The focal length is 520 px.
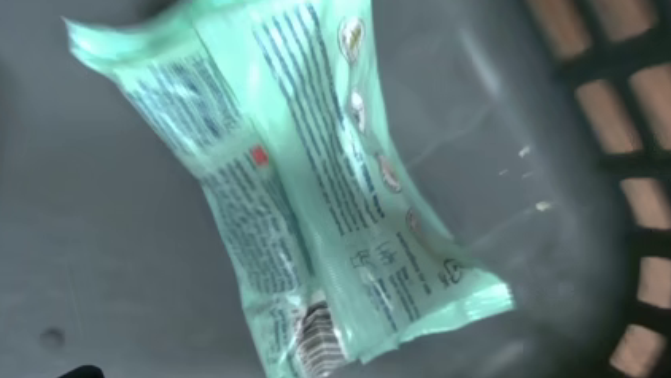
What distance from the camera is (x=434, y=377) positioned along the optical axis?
0.592ft

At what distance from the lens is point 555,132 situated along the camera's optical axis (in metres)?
0.173

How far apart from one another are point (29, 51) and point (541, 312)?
0.612 feet

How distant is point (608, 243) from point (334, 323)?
104mm

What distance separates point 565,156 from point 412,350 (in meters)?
0.086

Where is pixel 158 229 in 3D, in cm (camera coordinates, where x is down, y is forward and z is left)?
(1.3, 16.5, 5.5)

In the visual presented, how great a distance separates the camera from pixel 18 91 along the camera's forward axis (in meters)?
0.156

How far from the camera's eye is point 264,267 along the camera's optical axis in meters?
0.149

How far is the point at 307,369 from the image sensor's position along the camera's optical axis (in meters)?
0.151

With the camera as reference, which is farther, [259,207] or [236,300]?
[236,300]

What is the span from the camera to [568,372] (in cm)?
17.7

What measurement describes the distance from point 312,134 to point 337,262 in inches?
1.46

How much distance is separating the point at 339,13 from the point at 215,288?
0.304 feet

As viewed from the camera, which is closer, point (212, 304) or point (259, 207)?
point (259, 207)

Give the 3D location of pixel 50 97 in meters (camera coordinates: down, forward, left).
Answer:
(-0.026, 0.157, 0.083)

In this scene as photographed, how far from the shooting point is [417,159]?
0.173 meters

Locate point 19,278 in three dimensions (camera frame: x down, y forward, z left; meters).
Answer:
(0.027, 0.160, 0.095)

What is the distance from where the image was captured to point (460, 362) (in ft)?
0.594

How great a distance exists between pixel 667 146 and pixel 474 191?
2.37 inches

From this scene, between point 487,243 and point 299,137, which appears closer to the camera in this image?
point 299,137

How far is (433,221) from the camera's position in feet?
0.569
